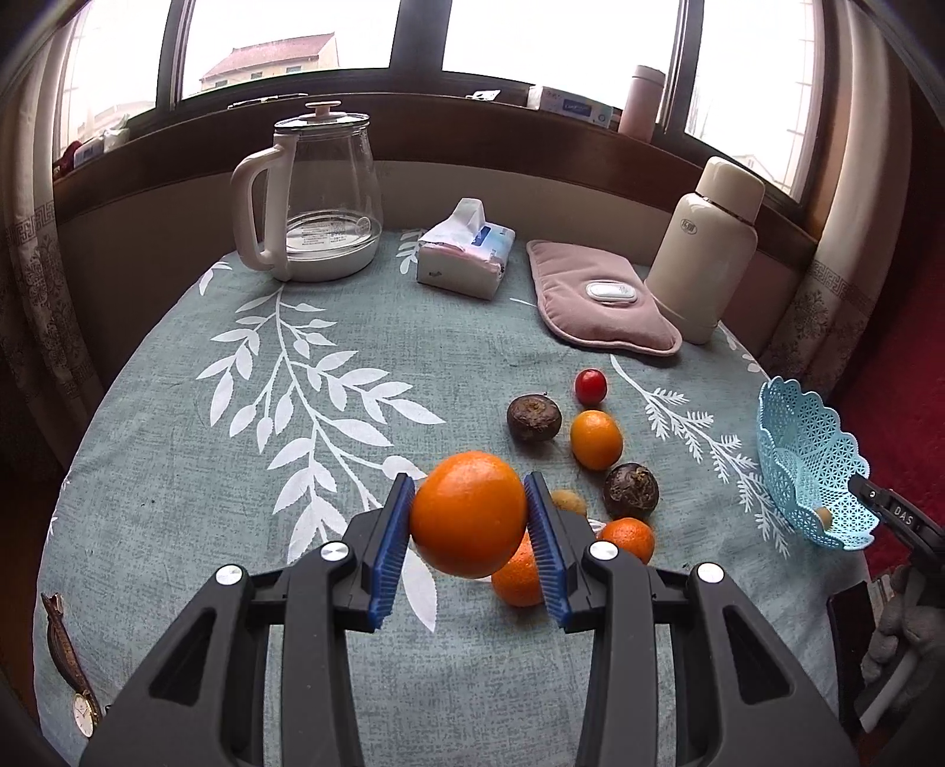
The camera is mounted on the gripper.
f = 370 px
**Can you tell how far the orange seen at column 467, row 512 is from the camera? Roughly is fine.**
9 cm

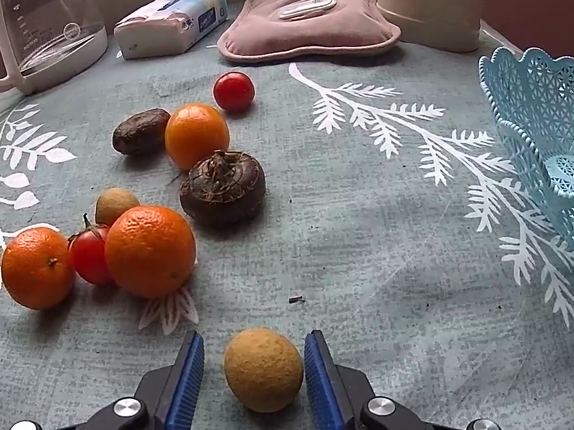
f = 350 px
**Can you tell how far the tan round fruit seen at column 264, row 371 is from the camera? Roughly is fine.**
10 cm

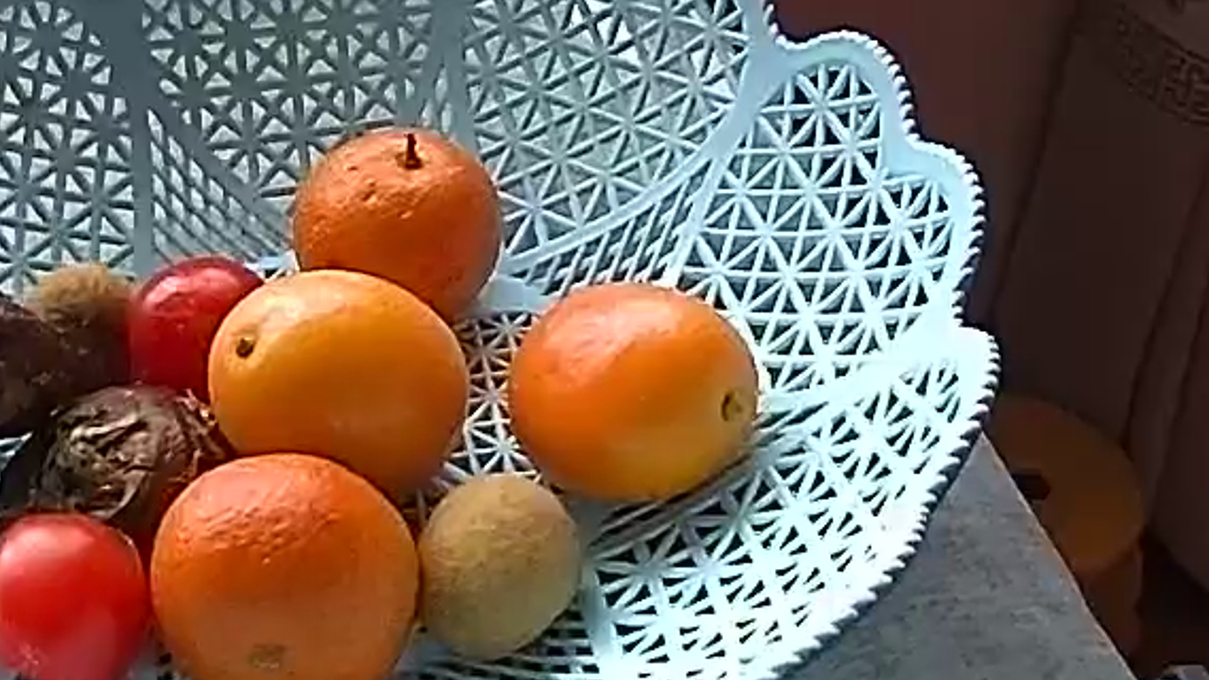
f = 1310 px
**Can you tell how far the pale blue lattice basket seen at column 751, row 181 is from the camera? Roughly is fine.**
25 cm

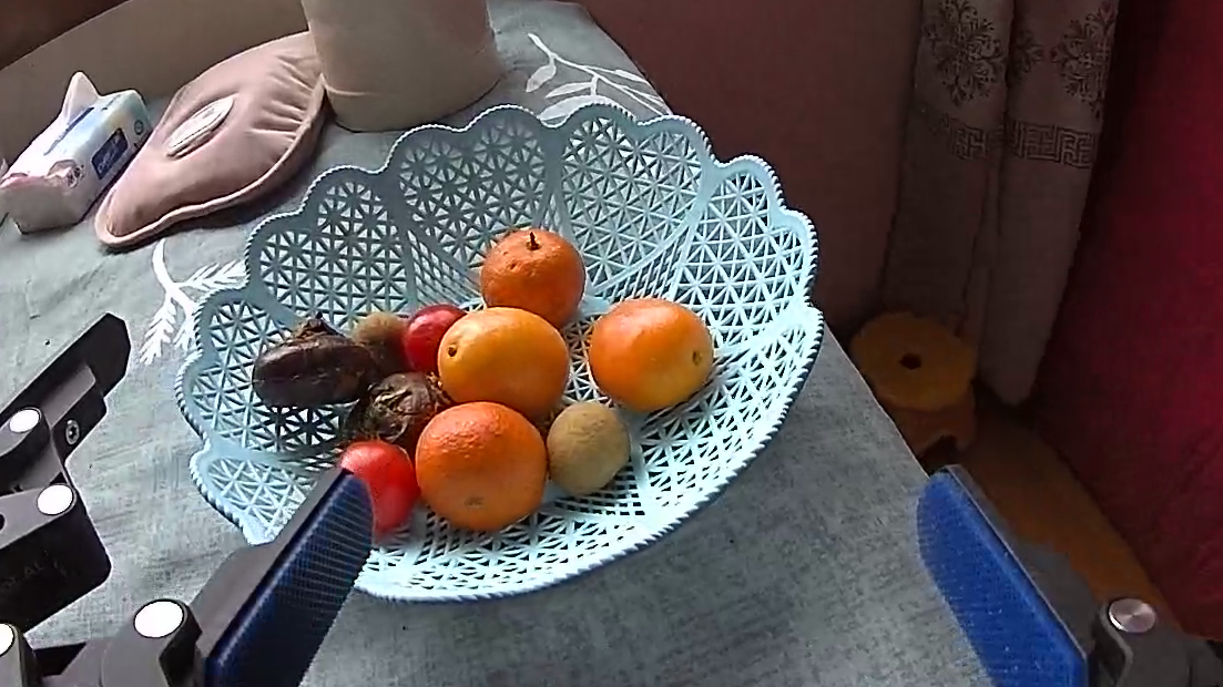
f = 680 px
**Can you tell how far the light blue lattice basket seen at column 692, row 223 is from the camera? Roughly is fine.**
26 cm

